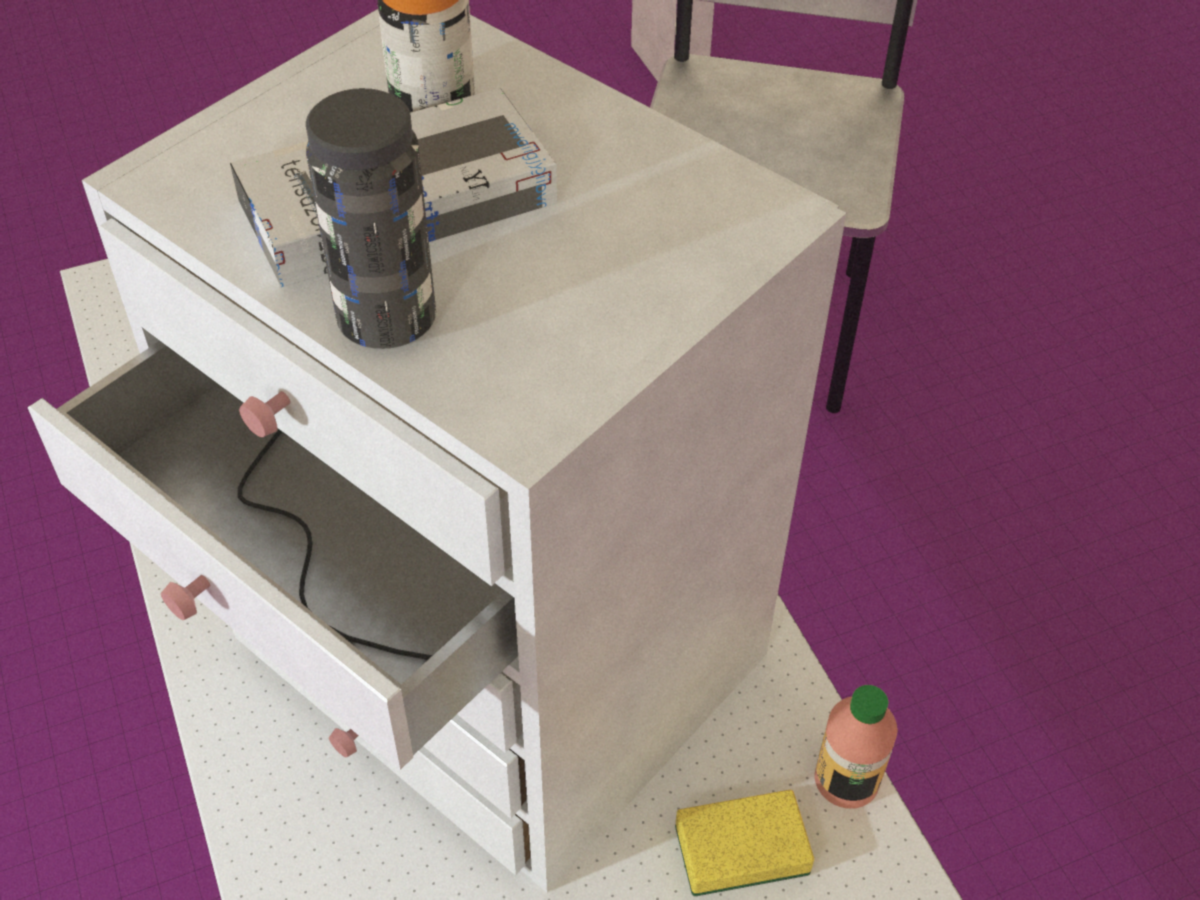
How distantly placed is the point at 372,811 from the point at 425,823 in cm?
4.9

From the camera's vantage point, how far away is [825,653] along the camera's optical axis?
2.346 metres

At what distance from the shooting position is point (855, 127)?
2507 millimetres

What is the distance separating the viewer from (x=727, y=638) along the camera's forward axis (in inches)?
49.32

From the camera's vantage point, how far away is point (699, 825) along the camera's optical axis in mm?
1232

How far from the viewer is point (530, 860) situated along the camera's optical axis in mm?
1224

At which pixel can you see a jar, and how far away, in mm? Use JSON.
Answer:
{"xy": [371, 216], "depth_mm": 791}

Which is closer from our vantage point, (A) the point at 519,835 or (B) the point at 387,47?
(B) the point at 387,47

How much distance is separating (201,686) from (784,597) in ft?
4.162

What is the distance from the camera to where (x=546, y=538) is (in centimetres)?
85.8

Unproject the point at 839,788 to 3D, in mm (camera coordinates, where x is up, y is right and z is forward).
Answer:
(-296, 209, 1254)

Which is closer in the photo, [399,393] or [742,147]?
[399,393]

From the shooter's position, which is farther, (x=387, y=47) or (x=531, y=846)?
(x=531, y=846)

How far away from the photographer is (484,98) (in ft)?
3.234

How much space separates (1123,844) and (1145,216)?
1.481 meters

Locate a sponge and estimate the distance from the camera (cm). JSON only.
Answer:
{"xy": [743, 842], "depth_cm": 122.2}

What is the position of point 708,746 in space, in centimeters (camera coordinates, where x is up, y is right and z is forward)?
(-27.2, 9.9, 131.5)

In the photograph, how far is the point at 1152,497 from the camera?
256.5 cm

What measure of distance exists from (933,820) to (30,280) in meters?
2.026
